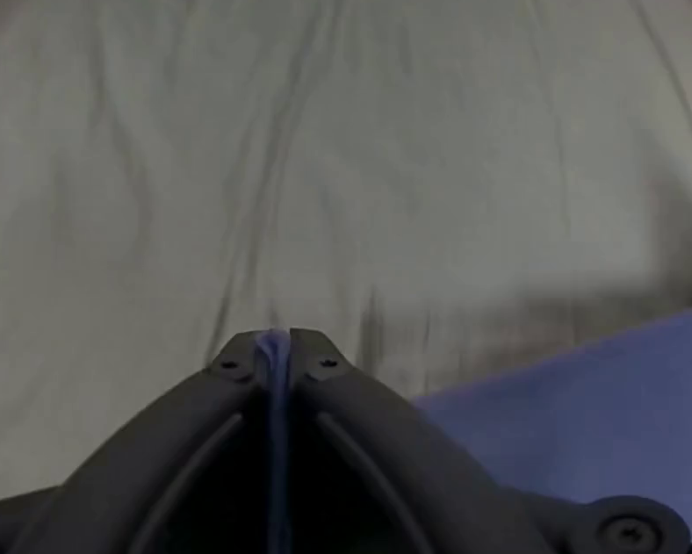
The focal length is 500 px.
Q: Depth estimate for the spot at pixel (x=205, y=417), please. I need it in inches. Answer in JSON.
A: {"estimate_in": 3.3}
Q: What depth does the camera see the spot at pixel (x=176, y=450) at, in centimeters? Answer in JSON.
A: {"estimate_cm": 7.4}
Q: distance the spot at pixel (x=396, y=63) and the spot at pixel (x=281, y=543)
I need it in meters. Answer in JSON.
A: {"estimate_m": 0.487}
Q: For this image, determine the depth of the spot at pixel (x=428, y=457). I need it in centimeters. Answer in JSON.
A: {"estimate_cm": 7.5}
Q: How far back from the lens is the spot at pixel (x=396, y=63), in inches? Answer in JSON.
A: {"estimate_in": 19.5}
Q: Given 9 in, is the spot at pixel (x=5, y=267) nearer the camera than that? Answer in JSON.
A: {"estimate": false}
